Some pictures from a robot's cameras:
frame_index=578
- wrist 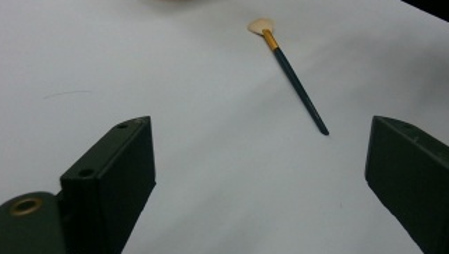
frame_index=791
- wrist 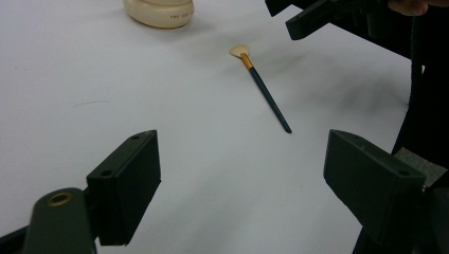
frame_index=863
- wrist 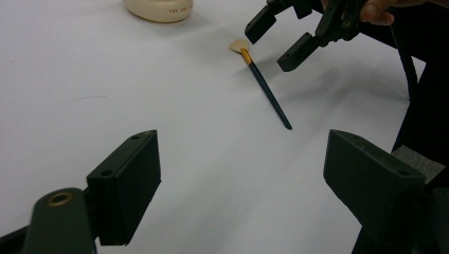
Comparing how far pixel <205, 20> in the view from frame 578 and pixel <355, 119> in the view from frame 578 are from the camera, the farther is pixel <205, 20> in the view from frame 578.
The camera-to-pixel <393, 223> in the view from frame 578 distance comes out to twenty centimetres.
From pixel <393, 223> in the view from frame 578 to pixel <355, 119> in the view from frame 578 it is nine centimetres.
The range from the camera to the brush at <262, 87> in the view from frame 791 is twenty-eight centimetres.
